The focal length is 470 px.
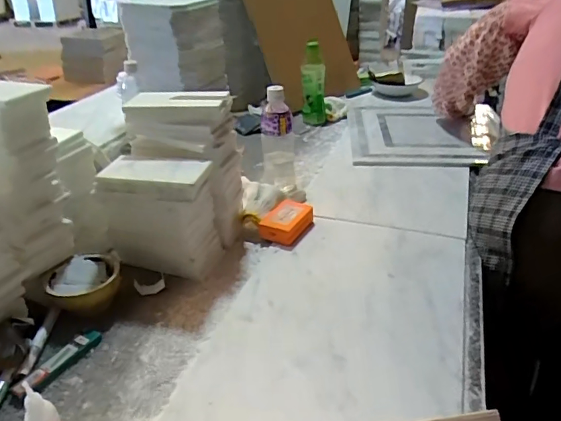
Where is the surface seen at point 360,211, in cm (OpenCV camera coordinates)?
(14.2, 0.2, 84.6)

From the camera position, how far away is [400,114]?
1247 mm

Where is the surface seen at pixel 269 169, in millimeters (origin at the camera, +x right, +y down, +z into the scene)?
(-22, -83, 950)

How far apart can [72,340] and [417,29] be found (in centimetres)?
207.5

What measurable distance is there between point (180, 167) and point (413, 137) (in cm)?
63.8

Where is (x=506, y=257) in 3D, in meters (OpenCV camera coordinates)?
(0.345, 0.071, 0.724)

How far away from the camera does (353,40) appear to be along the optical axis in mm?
1481

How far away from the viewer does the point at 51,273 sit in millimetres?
676

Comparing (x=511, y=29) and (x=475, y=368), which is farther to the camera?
(x=511, y=29)

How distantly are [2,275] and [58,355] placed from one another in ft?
0.406

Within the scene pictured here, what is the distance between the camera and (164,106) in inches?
27.84

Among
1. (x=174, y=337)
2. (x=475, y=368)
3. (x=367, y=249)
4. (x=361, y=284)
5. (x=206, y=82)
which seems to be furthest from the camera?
(x=206, y=82)

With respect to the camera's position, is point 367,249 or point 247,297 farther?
point 367,249

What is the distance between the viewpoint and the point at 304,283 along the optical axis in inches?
26.73

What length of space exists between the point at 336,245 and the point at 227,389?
315 mm

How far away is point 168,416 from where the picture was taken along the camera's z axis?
0.512 meters

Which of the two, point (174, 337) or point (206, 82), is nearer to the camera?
point (174, 337)

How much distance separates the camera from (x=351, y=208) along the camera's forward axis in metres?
0.858

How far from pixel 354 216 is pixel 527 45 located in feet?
1.326

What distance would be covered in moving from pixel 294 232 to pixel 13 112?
43.4 cm

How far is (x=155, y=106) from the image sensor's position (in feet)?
2.323

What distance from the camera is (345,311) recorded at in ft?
2.073

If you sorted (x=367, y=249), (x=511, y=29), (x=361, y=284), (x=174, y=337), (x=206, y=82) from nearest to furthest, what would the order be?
(x=174, y=337), (x=361, y=284), (x=367, y=249), (x=511, y=29), (x=206, y=82)
